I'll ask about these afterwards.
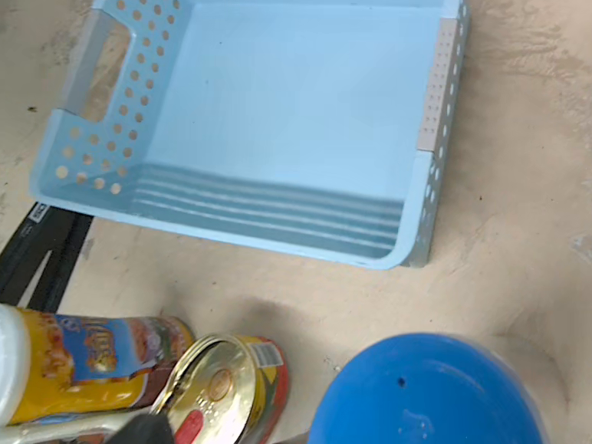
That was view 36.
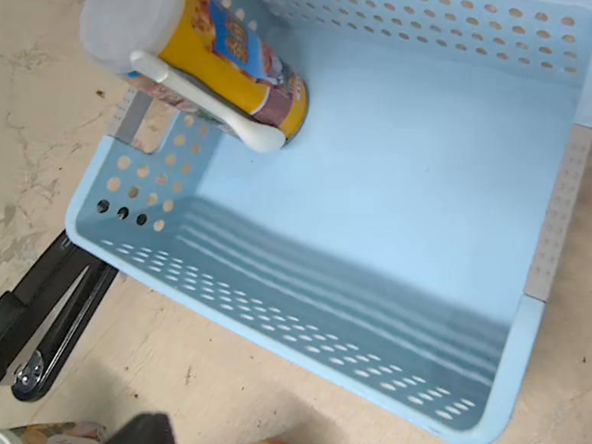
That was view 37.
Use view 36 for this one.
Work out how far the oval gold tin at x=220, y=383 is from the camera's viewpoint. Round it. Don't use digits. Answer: Fifteen inches.
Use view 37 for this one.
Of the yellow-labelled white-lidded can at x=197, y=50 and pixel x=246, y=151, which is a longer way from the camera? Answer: Pixel x=246, y=151.
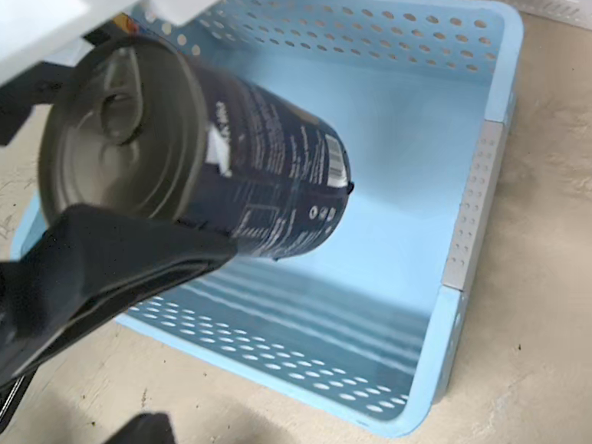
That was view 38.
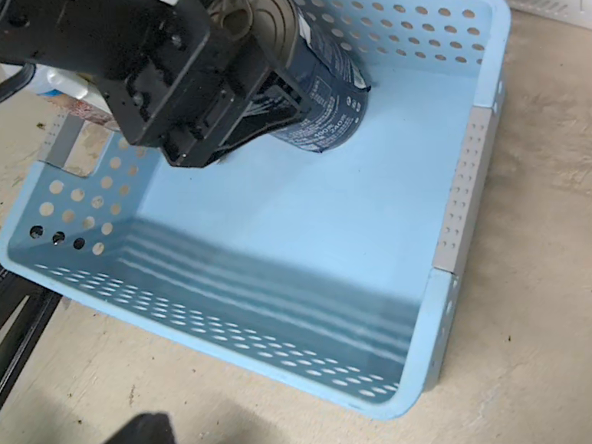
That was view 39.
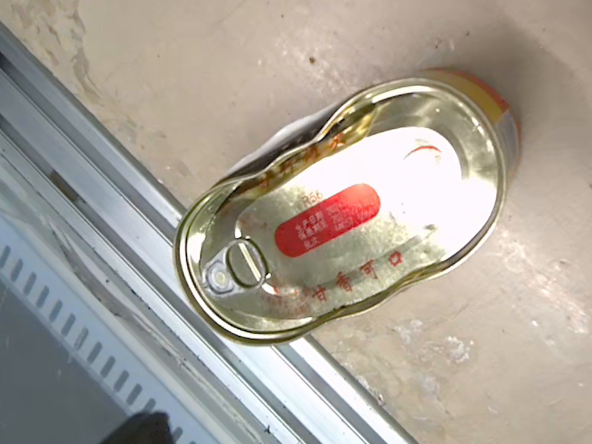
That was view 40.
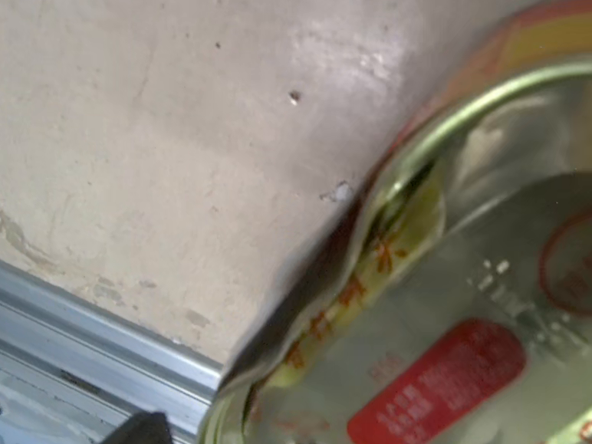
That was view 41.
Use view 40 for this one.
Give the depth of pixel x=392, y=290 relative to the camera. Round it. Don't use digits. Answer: Seven inches.
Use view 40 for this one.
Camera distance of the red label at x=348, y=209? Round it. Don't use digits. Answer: Eight inches.
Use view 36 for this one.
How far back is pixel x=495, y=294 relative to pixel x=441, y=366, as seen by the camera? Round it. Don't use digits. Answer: Seven inches.
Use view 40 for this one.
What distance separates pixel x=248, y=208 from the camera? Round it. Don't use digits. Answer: Nine inches.
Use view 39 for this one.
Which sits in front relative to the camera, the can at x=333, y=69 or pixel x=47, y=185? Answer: The can at x=333, y=69.
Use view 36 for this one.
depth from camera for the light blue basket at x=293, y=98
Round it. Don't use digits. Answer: Seventeen inches.
